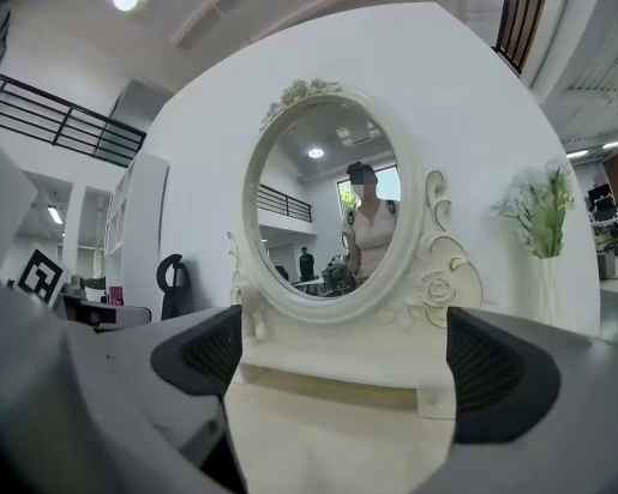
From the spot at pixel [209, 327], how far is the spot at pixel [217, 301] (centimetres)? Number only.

72

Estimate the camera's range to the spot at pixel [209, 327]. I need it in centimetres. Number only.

7

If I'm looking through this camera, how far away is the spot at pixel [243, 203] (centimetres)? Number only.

57

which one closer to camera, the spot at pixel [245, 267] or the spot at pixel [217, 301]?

spot at pixel [245, 267]

